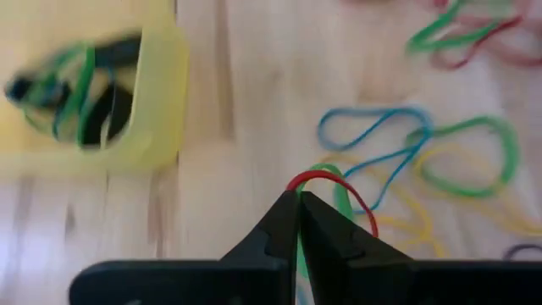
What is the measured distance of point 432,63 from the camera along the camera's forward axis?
19.1 centimetres

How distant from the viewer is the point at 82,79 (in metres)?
0.21

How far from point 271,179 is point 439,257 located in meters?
0.11

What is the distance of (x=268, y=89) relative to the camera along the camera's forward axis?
20.4cm

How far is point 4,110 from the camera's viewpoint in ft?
0.76

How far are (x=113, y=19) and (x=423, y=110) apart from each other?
26.6 cm

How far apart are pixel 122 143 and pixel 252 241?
10.3 centimetres

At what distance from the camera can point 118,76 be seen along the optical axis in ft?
0.73

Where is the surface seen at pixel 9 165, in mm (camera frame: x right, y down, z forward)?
(-209, 9, 215)

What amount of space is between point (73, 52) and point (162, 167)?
13.2 centimetres

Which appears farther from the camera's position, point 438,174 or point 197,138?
point 197,138

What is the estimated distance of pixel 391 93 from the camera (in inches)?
7.46

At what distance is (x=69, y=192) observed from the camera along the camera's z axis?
0.20 meters

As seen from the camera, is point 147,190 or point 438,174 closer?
point 438,174

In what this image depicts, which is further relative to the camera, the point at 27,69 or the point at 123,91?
the point at 27,69

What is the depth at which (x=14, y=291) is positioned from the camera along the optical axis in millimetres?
187

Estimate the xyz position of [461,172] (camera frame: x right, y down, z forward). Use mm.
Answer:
(117, 11, 169)
